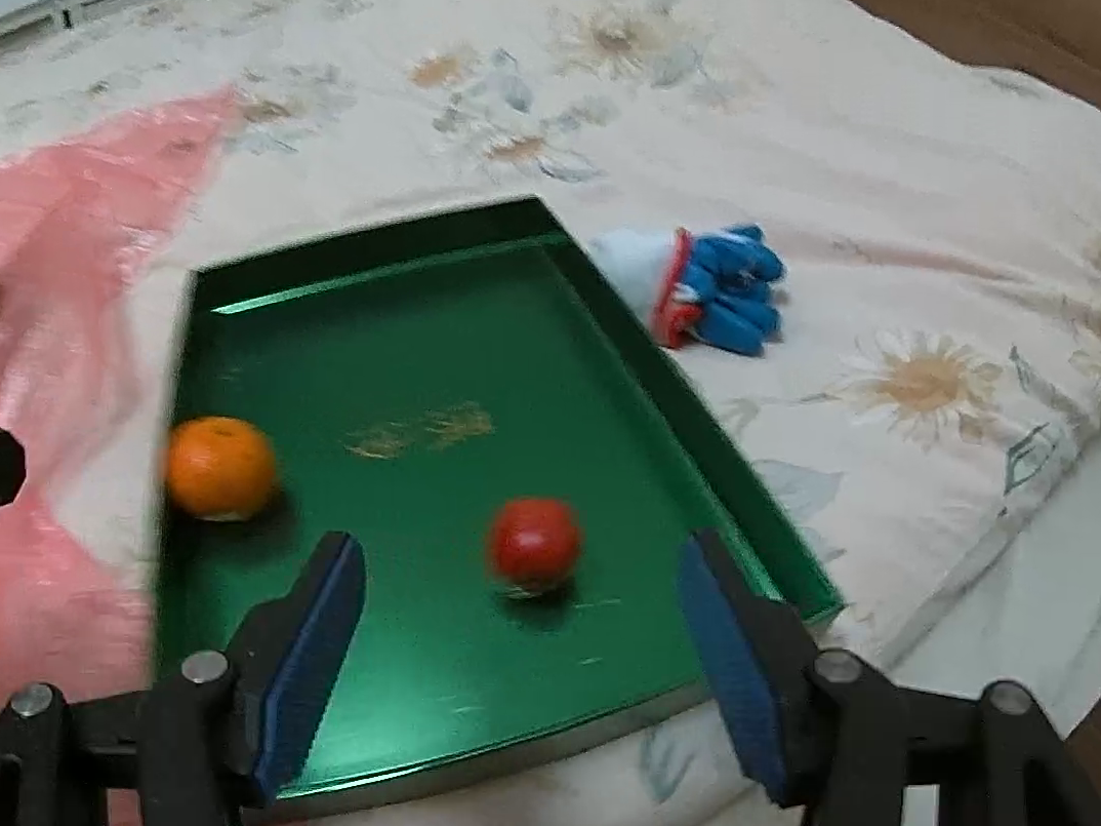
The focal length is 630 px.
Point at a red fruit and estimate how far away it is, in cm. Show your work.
Pixel: (535, 539)
Opposite edges: (535, 498), (535, 594)
Apparent span = 594 - 498 = 96 px
Real span ≈ 3.3 cm
Depth = focal length * real span / apparent span = 630 * 3.3 / 96 = 21.7 cm
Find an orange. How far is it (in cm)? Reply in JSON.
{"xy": [221, 465], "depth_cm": 22.2}
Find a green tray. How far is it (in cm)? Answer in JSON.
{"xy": [426, 371], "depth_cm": 31.1}
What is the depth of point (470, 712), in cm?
18.6
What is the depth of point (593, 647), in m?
0.20
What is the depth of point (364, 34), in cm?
70.7
